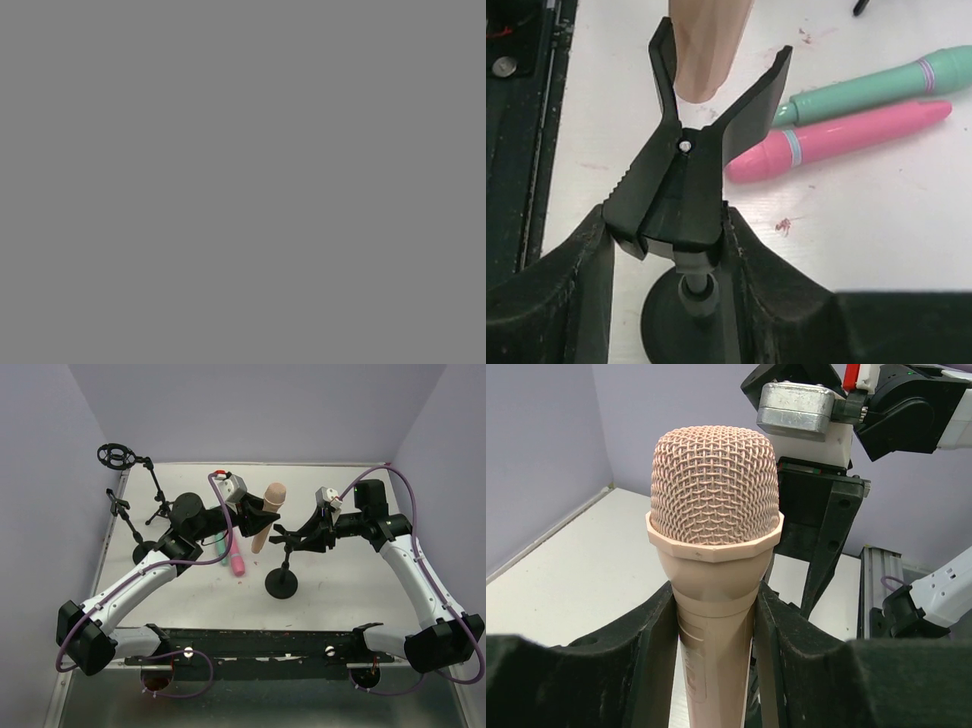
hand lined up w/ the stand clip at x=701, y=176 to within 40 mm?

Yep

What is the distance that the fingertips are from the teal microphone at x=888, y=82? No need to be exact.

Roughly 380 mm

